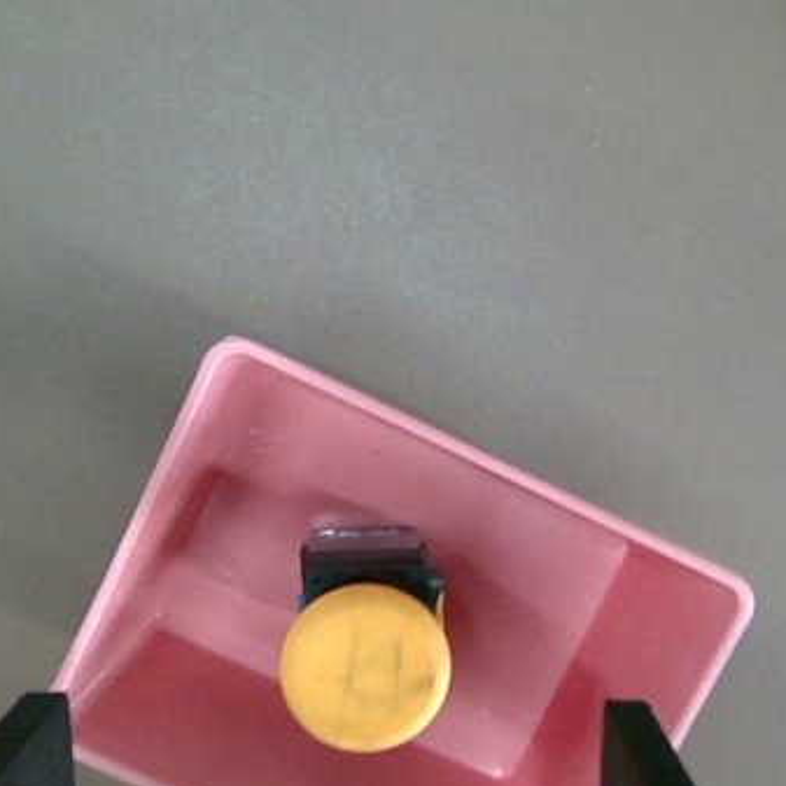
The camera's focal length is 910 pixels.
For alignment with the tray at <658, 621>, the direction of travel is right.
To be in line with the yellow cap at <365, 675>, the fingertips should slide 0.2 centimeters right.
